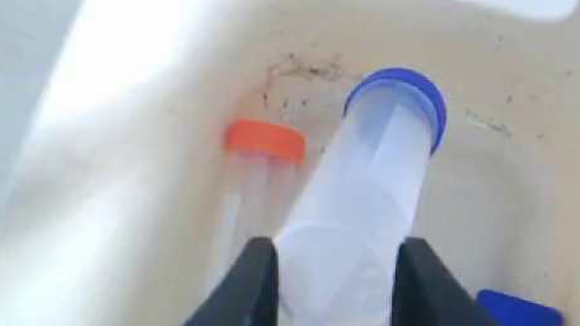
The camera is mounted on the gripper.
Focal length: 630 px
**Question:** Measure longest side of the orange cap. A rough figure will do. Use a full sentence.
**Answer:** The estimated length of the orange cap is 3 centimetres.

